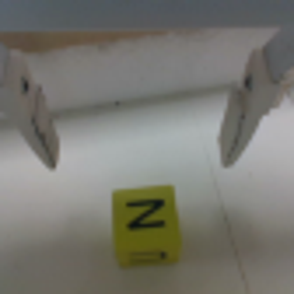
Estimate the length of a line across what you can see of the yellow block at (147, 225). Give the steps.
True size ≈ 3.3 cm
Endpoints: (113, 229), (175, 223)
Size in pixels = √((175 − 113)² + (229 − 223)²) = 62 px
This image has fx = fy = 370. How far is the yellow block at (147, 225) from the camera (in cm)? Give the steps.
Depth = focal length × true size ÷ size in pixels = 370 × 3.3 ÷ 62 = 19.7 cm
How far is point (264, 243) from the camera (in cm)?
21.9
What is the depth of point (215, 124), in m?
0.265
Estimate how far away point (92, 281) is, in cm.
21.2
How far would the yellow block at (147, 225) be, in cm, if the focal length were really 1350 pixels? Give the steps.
Depth = focal length × true size ÷ size in pixels = 1350 × 3.3 ÷ 62 = 71.9 cm
